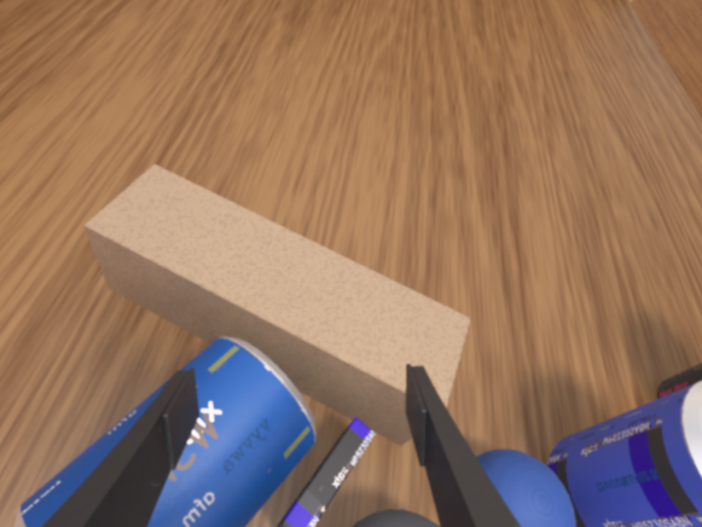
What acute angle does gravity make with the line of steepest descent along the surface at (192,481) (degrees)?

71

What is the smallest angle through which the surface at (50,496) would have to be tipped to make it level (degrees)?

43

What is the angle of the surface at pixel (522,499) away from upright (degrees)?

69

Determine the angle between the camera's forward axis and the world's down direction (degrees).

37

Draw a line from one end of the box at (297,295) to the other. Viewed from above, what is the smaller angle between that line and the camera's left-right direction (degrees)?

23

